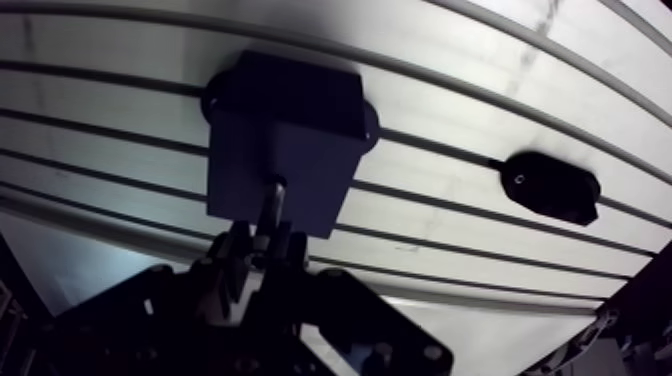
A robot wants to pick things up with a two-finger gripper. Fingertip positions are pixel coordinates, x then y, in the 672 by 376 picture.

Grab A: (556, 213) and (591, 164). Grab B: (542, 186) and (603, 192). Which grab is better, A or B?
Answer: A

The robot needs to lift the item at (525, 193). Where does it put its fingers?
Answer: [[538, 216], [579, 150]]

